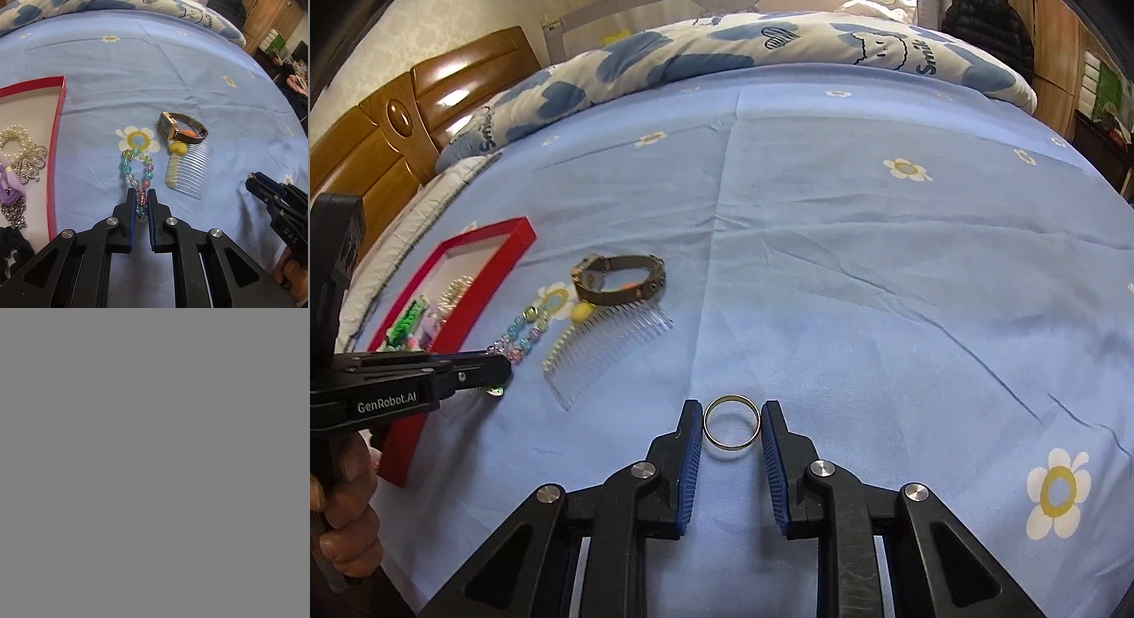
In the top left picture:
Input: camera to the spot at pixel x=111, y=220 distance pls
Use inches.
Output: Looks like 2.9 inches.
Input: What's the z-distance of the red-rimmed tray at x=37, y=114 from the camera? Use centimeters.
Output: 13.9 centimeters from the camera.
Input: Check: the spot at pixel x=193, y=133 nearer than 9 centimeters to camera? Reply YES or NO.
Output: NO.
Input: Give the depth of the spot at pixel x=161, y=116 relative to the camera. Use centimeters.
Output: 17.4 centimeters or so.
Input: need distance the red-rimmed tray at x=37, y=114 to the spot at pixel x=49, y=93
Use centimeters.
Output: Estimated: 4.0 centimeters.
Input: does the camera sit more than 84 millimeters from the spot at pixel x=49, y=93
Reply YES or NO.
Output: YES.
